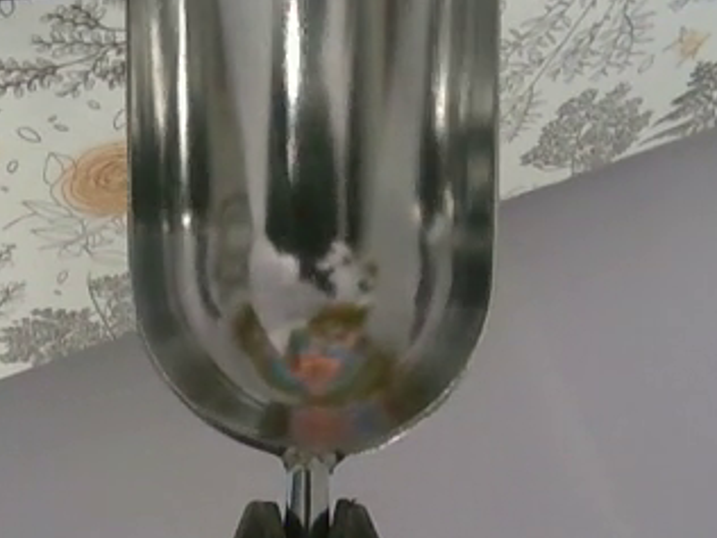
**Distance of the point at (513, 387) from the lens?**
Approx. 16.6 inches

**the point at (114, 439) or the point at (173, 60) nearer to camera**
The point at (173, 60)

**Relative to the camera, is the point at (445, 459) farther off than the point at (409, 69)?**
Yes

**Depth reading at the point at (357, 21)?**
Approx. 5.3 inches

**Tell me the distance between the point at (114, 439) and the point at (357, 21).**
Approx. 12.8 inches

